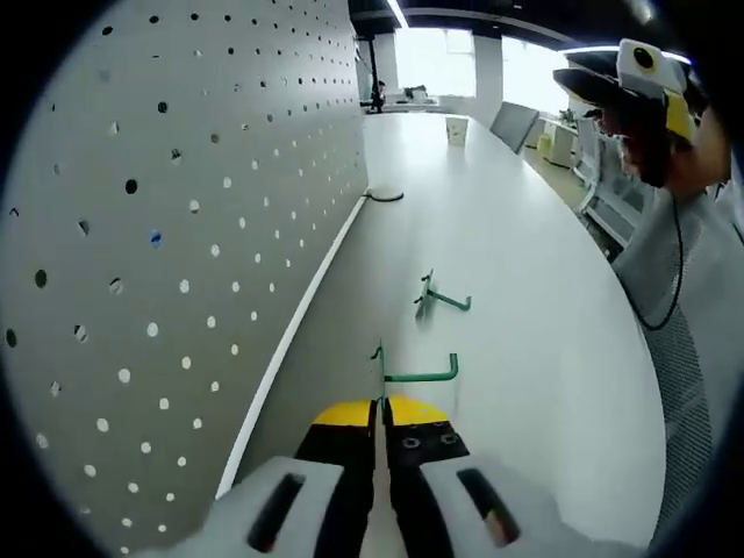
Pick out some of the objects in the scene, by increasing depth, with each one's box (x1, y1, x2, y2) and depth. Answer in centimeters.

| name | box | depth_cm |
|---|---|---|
| paper cup | [446, 116, 468, 146] | 58.0 |
| gray mesh chair | [491, 102, 539, 153] | 67.4 |
| white cabinet | [544, 120, 578, 169] | 254.3 |

